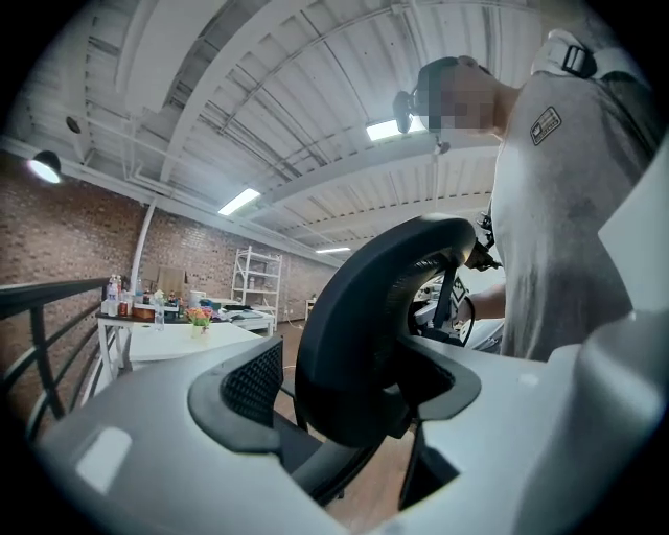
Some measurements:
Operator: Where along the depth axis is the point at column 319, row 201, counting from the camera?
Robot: 3.22 m
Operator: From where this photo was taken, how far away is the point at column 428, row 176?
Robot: 2.20 m
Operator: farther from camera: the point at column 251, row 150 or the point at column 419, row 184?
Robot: the point at column 419, row 184
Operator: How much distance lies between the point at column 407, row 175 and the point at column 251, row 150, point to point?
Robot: 2.42 m
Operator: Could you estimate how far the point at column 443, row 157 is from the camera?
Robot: 1.42 m
